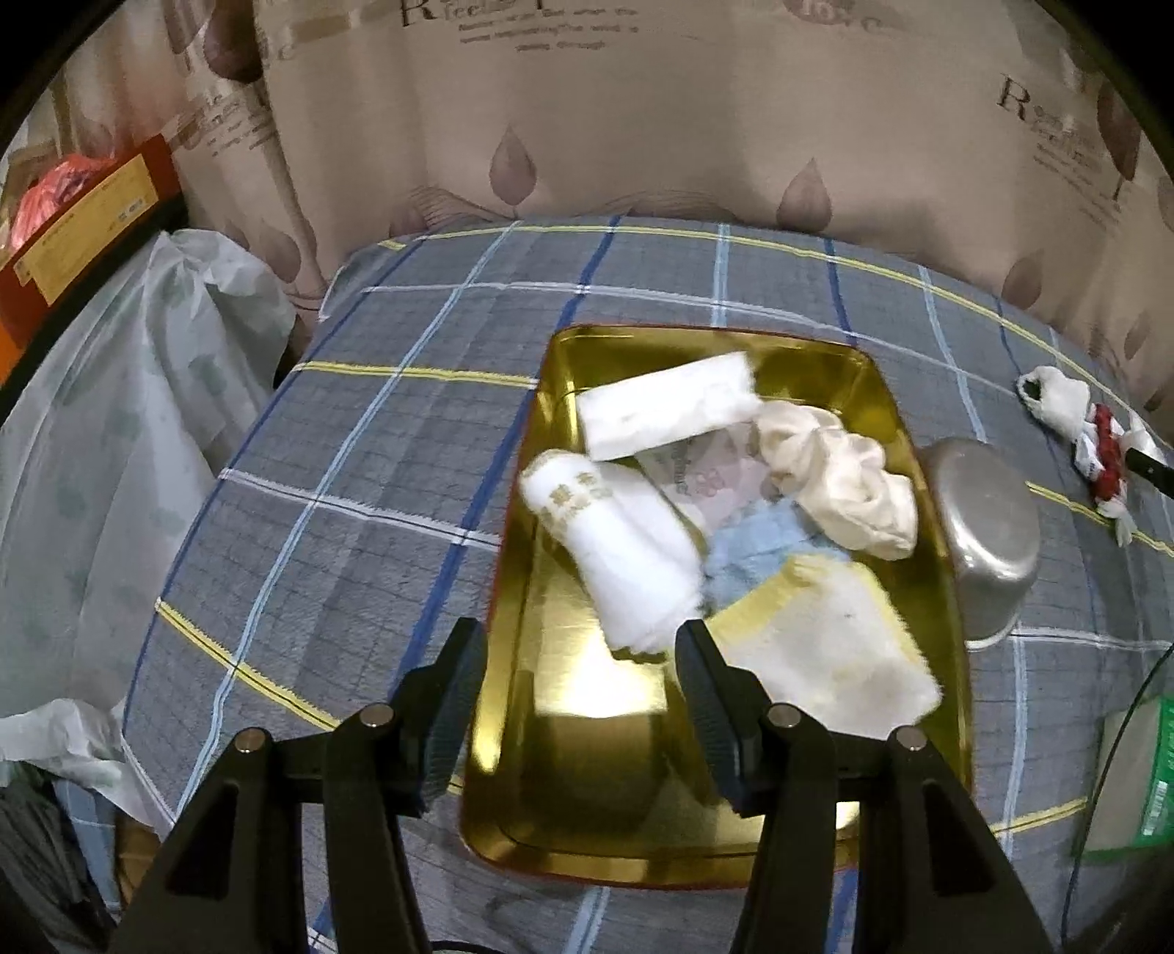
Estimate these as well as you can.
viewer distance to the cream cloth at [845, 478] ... 14.7 cm
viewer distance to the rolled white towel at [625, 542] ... 15.3 cm
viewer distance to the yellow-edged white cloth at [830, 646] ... 11.2 cm
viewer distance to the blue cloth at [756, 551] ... 15.3 cm
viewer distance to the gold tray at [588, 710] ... 16.6 cm
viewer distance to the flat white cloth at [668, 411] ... 16.1 cm
